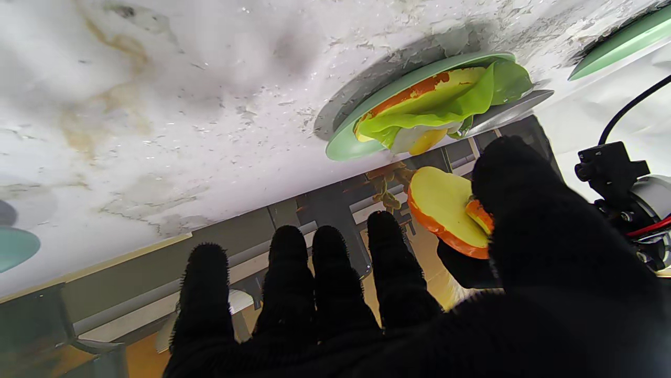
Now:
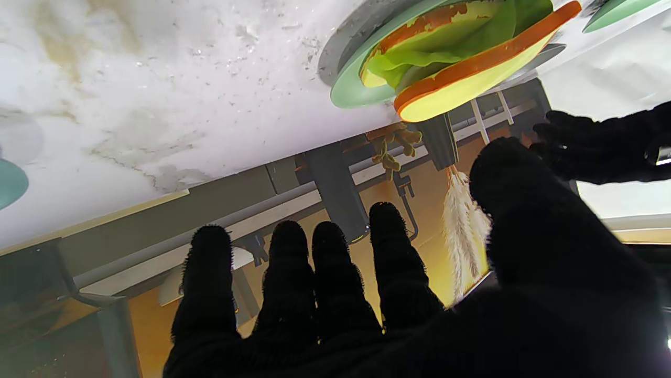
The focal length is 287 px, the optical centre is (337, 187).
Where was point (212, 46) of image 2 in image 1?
[214, 123]
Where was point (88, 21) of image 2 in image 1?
[105, 117]
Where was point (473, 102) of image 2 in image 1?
[470, 139]
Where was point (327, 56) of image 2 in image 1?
[322, 120]
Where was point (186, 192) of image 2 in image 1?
[189, 235]
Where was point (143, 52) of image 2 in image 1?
[153, 133]
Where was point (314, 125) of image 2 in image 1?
[313, 171]
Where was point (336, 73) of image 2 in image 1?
[332, 131]
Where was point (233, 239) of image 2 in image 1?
[233, 281]
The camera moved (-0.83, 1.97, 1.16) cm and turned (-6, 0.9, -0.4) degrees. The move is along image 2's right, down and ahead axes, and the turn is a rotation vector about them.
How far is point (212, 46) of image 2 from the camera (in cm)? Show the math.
Match in image 1: (214, 123)
Lens distortion: small
Corrected for the turn = (214, 123) rotated by (6, -0.9, 0.4) degrees = (205, 89)
Disparity in y = 89 − 46 = 43 px
Pixels from centre = 89 − 187 = -98 px
Depth = (focal length × move down − pixels from centre × move ahead) ÷ disparity = (287 × 1.97 − (-98) × 1.16) ÷ 43 = (565.39 − (-113.68)) ÷ 43 = 679.07 ÷ 43 = 15.8 cm
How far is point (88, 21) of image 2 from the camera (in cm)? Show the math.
Match in image 1: (105, 117)
Lens distortion: small
Corrected for the turn = (105, 117) rotated by (6, -0.9, 0.4) degrees = (90, 81)
Disparity in y = 81 − 21 = 60 px
Pixels from centre = 81 − 187 = -106 px
Depth = (focal length × move down − pixels from centre × move ahead) ÷ disparity = (287 × 1.97 − (-106) × 1.16) ÷ 60 = (565.39 − (-122.96)) ÷ 60 = 688.35 ÷ 60 = 11.5 cm
